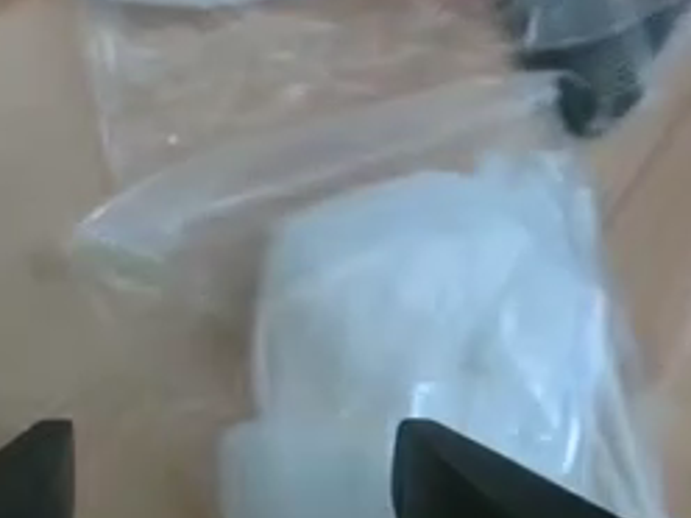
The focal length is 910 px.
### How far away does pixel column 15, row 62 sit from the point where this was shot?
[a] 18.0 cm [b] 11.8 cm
b

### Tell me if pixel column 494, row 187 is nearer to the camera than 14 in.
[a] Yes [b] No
a

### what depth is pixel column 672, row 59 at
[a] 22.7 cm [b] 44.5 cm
a

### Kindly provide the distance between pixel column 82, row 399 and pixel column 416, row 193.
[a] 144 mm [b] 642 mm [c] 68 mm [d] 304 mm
c

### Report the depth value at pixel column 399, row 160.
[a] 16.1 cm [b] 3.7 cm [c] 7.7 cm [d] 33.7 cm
a

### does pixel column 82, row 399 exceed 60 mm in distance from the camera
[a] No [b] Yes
b

